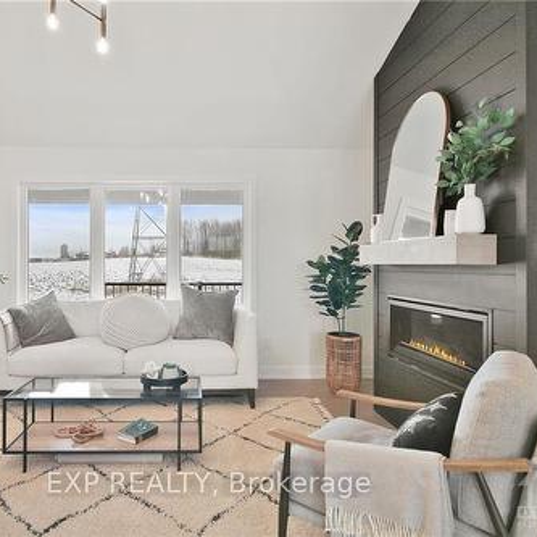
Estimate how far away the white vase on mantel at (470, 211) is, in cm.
229.3
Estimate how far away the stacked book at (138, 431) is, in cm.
273.9
